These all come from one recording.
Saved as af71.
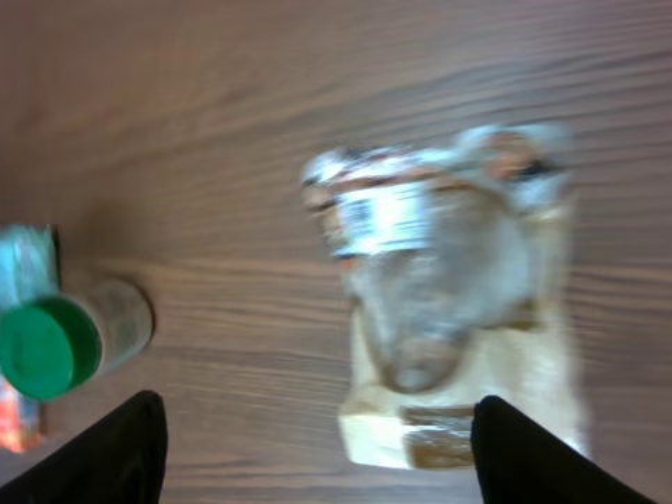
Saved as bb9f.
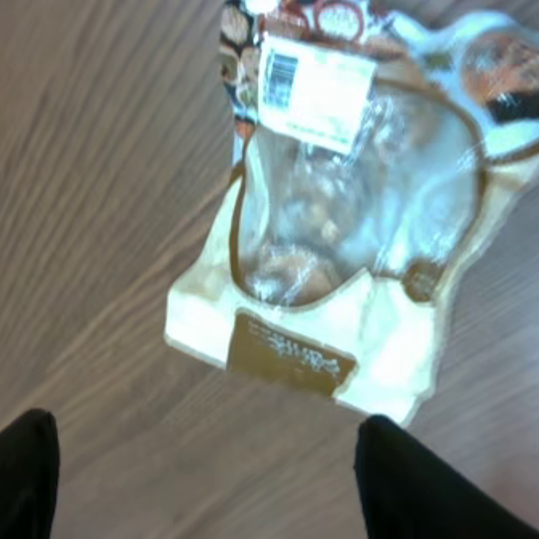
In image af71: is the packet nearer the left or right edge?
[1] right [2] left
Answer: [1] right
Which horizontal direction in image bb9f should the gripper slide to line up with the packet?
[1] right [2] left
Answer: [1] right
